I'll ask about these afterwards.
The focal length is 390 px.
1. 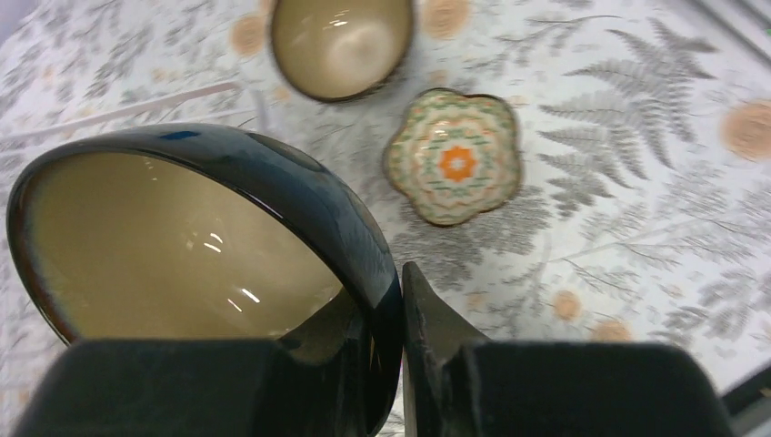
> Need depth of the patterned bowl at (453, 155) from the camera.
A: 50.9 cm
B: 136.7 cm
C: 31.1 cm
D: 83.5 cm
C
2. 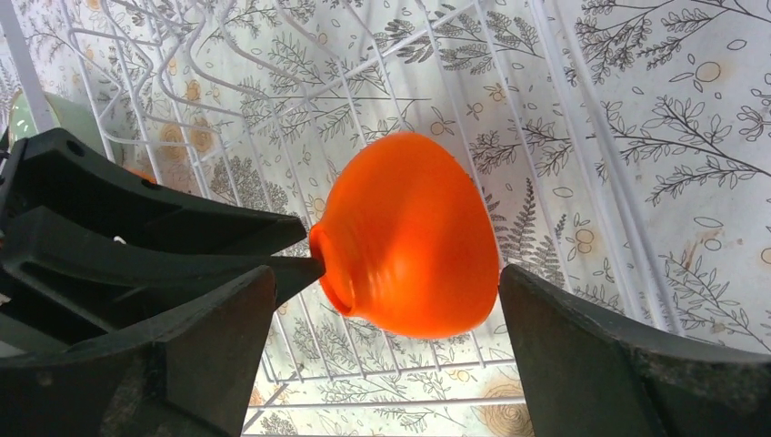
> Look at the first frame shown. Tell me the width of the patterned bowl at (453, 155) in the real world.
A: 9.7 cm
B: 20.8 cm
A
